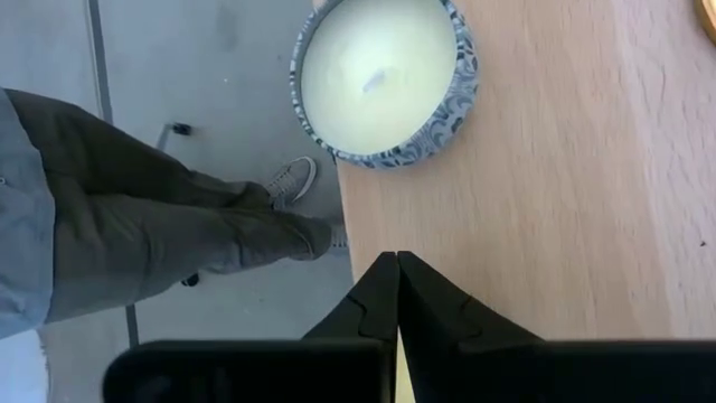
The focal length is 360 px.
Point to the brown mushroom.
no brown mushroom visible
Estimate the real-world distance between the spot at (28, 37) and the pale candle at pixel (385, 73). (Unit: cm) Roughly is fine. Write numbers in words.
two hundred fifty-seven centimetres
